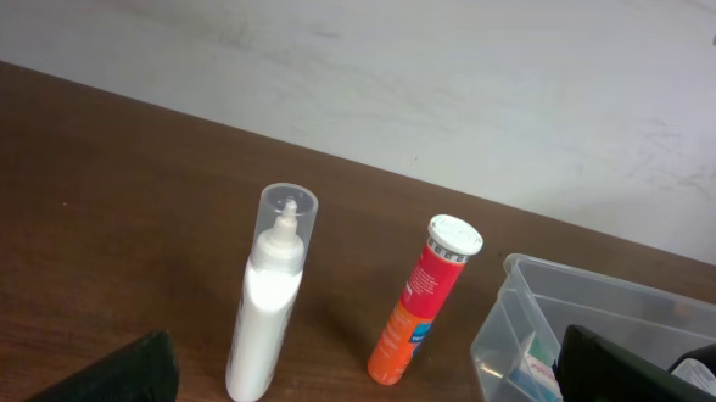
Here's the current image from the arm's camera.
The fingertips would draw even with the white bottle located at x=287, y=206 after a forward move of 4.3 inches.
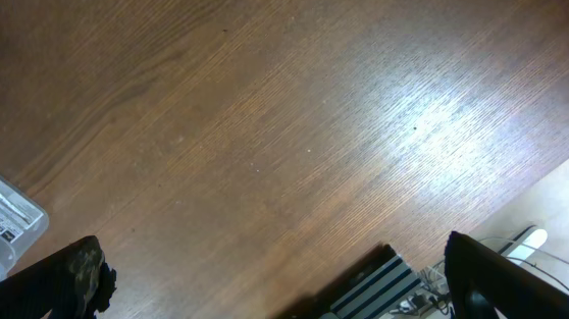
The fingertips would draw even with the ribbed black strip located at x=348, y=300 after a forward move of 8.1 inches.
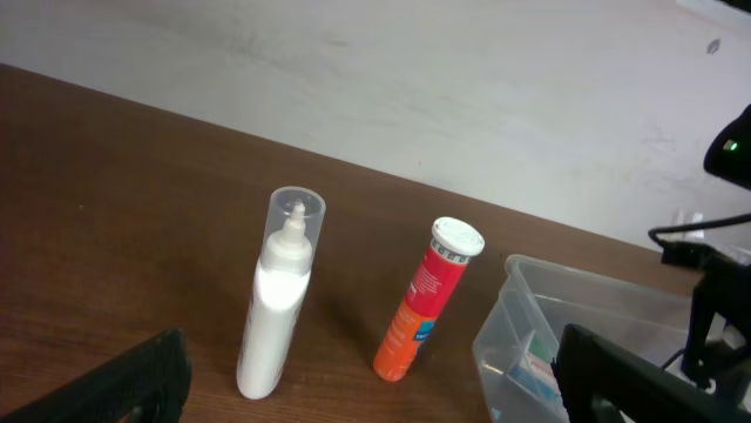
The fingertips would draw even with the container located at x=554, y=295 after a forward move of 7.6 inches.
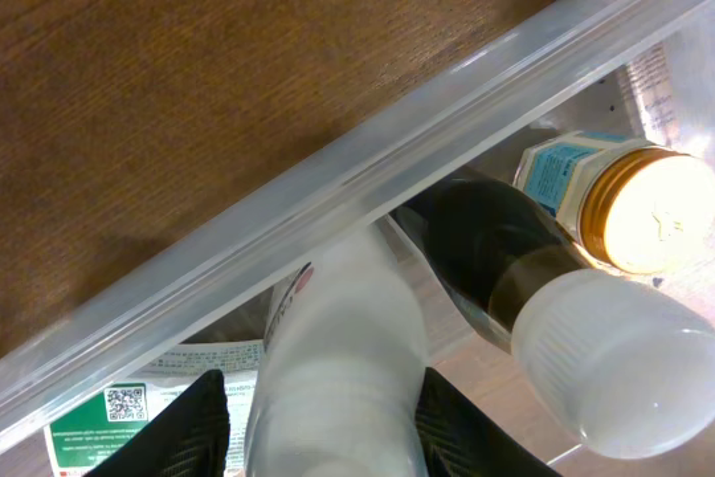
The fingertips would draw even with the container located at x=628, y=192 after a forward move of 2.0 inches.
